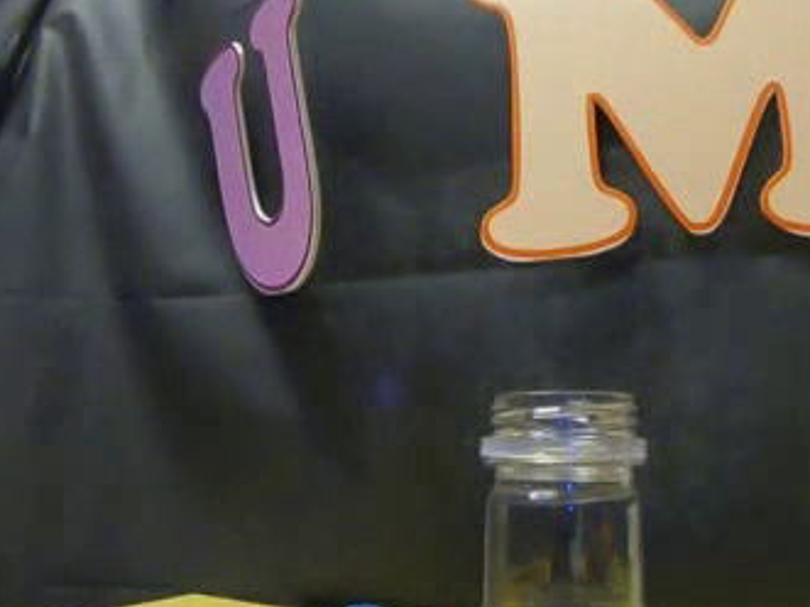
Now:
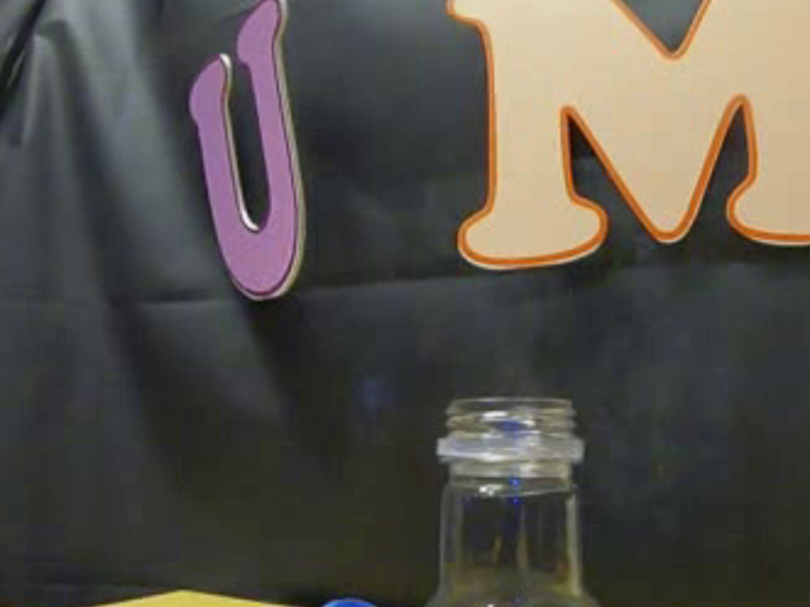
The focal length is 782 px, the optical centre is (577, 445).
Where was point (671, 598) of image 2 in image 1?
[702, 603]
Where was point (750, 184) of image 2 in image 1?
[784, 174]
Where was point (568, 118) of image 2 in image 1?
[595, 106]
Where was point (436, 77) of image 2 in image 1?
[457, 64]
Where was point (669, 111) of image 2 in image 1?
[700, 98]
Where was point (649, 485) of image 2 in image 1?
[678, 486]
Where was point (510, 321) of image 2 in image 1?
[534, 316]
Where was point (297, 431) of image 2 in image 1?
[312, 430]
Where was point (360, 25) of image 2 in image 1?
[378, 13]
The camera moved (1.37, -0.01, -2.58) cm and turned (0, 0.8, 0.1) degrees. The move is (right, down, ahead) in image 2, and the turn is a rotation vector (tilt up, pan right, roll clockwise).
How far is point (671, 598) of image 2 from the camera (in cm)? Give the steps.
Match in image 1: (702, 603)
Lens distortion: too large to triangulate
Depth ≈ 67.3 cm
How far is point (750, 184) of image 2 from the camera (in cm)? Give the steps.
Match in image 1: (784, 174)
Lens distortion: too large to triangulate
Depth ≈ 61.4 cm
